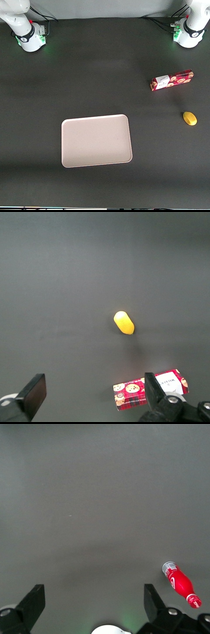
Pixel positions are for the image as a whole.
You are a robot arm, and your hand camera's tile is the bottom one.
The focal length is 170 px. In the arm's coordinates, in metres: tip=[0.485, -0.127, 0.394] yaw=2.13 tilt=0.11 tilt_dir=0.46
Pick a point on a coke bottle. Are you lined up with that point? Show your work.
Coke bottle: at (181, 584)
Spot straight below the gripper: (101, 516)
Offset right in the picture: about 0.217 m
Offset up in the picture: about -0.174 m
Picture right, in the arm's axes = (cos(yaw), sin(yaw)) = (cos(2.13), sin(2.13)) = (-0.531, 0.848)
Picture up, in the arm's axes = (-sin(yaw), cos(yaw)) = (-0.848, -0.531)
Move = offset right * picture right + offset up * picture up = 0.217 * (-0.531, 0.848) + (-0.174) * (-0.848, -0.531) = (0.032, 0.276) m
New position = tip + move = (0.485, -0.127) + (0.032, 0.276) = (0.517, 0.149) m
Length of the move = sqrt(0.032^2 + 0.276^2) = 0.278 m
Lined up (within 0.02 m)? 0.278 >= 0.02, so no
